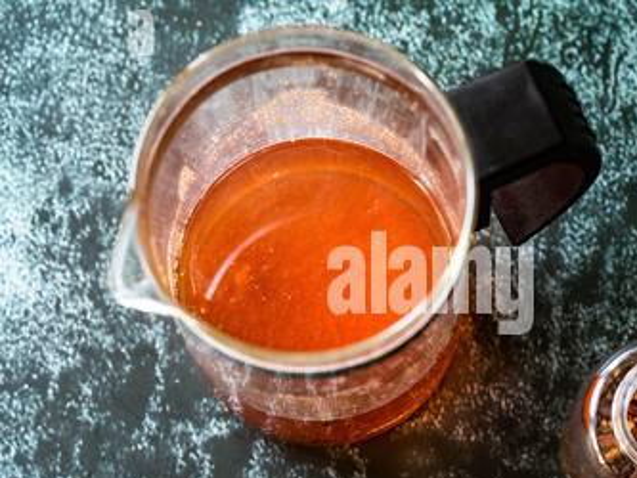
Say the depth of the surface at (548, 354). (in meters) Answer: About 0.684 m
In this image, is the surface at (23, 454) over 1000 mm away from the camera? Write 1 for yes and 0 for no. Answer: 0
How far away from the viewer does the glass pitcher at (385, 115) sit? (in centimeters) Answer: About 63.1 cm
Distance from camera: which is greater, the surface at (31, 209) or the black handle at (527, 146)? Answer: The surface at (31, 209)
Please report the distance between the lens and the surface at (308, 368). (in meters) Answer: About 0.589 m
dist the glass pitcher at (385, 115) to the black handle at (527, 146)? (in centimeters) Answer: About 6.0 cm
